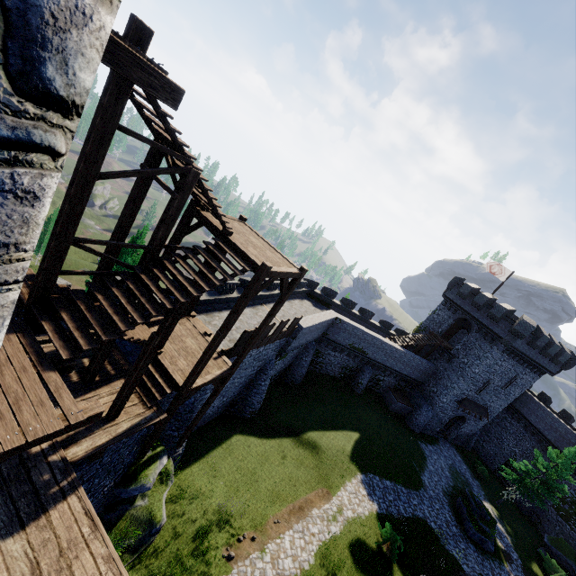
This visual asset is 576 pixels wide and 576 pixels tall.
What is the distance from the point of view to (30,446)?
493 centimetres

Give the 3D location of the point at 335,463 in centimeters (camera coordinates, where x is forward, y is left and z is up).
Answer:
(2238, -367, -1360)

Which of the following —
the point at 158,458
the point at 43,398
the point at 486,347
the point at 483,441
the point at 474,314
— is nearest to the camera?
the point at 43,398

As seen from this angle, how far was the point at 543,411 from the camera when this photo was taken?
118ft

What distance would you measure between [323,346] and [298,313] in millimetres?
6753

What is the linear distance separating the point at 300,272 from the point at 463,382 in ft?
100

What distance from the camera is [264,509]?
651 inches

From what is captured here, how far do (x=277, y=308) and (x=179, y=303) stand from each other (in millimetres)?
5281

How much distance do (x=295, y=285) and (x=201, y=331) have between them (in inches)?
229

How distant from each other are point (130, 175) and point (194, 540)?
15916mm

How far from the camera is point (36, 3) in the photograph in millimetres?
1042

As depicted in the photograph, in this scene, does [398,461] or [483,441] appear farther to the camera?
[483,441]

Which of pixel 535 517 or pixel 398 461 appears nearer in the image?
pixel 398 461

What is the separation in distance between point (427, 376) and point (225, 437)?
26480 mm

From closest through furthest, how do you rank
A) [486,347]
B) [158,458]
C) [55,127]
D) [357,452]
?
[55,127] < [158,458] < [357,452] < [486,347]

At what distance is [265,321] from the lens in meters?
12.7

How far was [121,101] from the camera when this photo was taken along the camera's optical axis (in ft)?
17.2

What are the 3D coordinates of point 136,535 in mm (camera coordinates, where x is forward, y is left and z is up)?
(12039, 6339, -10365)

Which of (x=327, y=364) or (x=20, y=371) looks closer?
(x=20, y=371)

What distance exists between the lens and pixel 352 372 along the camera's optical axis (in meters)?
33.7

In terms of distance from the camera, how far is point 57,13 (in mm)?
1107

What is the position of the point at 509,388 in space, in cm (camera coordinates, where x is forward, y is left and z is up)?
(3444, -2653, -1200)

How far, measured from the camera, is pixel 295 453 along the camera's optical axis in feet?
72.7
